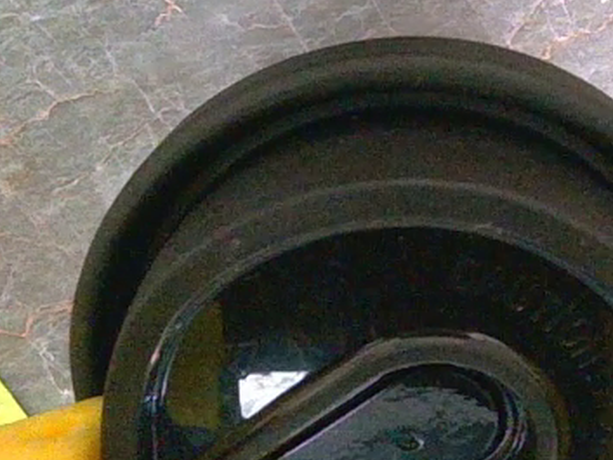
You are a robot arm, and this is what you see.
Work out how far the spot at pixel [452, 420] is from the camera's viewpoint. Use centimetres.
I'd say 8.6 cm.
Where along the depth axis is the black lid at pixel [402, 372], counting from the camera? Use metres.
It's roughly 0.084 m from the lens.
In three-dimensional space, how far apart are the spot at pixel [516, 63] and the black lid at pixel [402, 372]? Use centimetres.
Best guess: 4.1 cm.
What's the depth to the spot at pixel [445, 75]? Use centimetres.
Approximately 8.1 cm.
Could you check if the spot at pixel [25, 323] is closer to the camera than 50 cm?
Yes.
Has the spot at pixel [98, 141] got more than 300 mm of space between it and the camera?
No.
